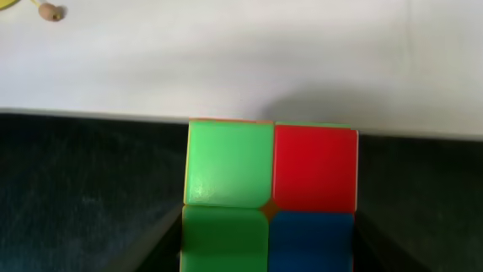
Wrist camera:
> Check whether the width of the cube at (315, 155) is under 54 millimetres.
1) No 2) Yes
2)
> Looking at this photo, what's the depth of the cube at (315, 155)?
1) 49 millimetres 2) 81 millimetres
2)
